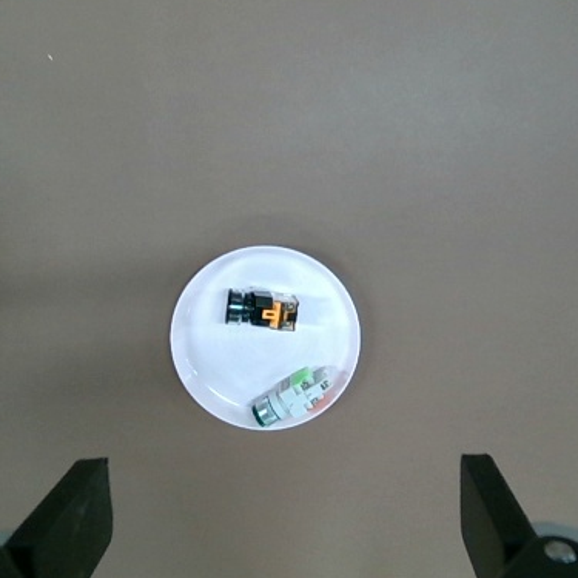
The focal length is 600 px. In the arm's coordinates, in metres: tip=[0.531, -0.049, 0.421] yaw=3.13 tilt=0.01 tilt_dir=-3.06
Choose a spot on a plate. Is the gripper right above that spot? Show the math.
Plate: pixel (230, 364)
Going straight down, the gripper lands at: (303, 262)
Gap right in the image ≈ -0.075 m
Gap up in the image ≈ -0.103 m
Image right, in the arm's axes = (cos(yaw), sin(yaw)) = (cos(3.13), sin(3.13)) = (-1.000, 0.012)
Image up, in the arm's axes = (-sin(yaw), cos(yaw)) = (-0.012, -1.000)
Move = gap right × image right + gap up × image up = -0.075 × (-1.000, 0.012) + (-0.103) × (-0.012, -1.000) = (0.076, 0.102) m
Goal = tip + move = (0.531, -0.049) + (0.076, 0.102) = (0.607, 0.053) m
Distance to move = √(0.076² + 0.102²) = 0.127 m
Lined up (within 0.02 m)? 0.127 ≥ 0.02, so no
